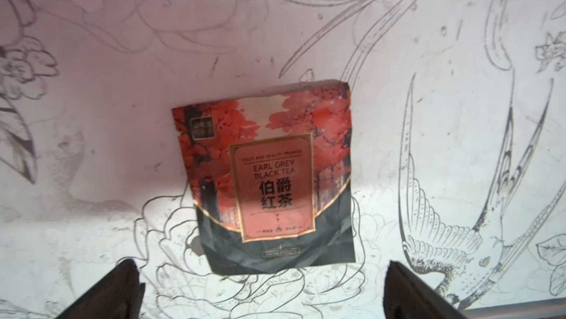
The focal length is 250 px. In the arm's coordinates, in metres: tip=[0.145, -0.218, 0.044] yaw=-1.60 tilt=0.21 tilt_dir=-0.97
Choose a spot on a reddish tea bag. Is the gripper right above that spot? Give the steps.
Reddish tea bag: pixel (266, 180)
Where the gripper would land: (251, 213)
Error right in the image ≈ 0.008 m
Error up in the image ≈ 0.017 m
Image right, in the arm's axes = (cos(yaw), sin(yaw)) = (cos(-1.60), sin(-1.60)) = (-0.029, -1.000)
Image up, in the arm's axes = (-sin(yaw), cos(yaw)) = (1.000, -0.029)
Move = error right × image right + error up × image up = 0.008 × (-0.029, -1.000) + 0.017 × (1.000, -0.029) = (0.017, -0.008) m
Goal = tip + move = (0.145, -0.218) + (0.017, -0.008) = (0.162, -0.226) m
Length of the move = √(0.017² + (-0.008)²) = 0.019 m
Lined up (within 0.02 m)? 0.019 < 0.02, so yes
